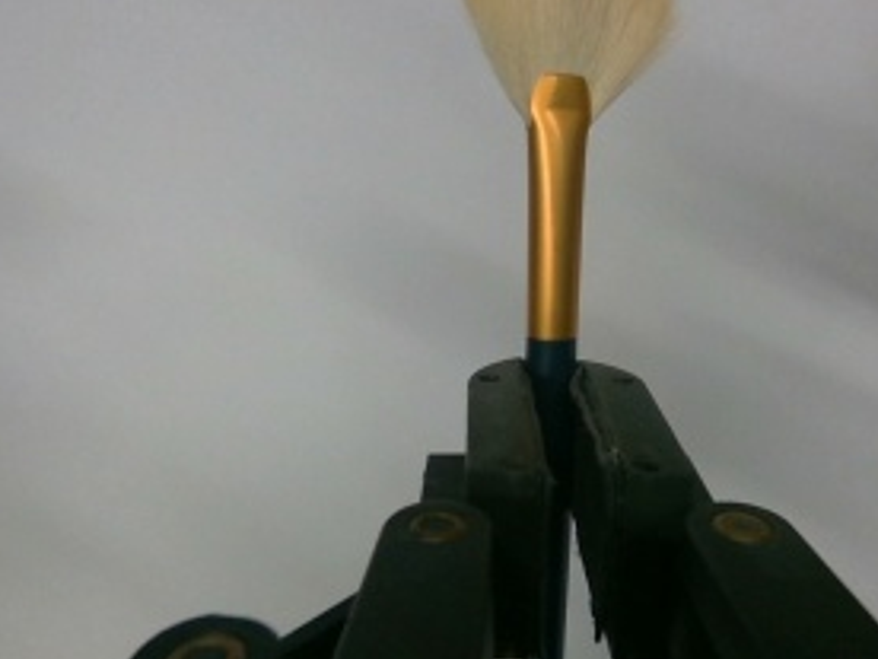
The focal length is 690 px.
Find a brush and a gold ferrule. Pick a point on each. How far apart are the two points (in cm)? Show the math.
Brush: pixel (571, 46), depth ≈ 7.7 cm
Gold ferrule: pixel (561, 100), depth ≈ 7.8 cm
Offset across the image ≈ 0.6 cm
Depth offset = 7.8 - 7.7 = 0.1 cm
Distance = √(offset across the image² + depth offset²) = √(0.6² + 0.1²) = 0.6 cm
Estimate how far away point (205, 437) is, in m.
0.179
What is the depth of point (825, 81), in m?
0.161
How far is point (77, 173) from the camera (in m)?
0.189
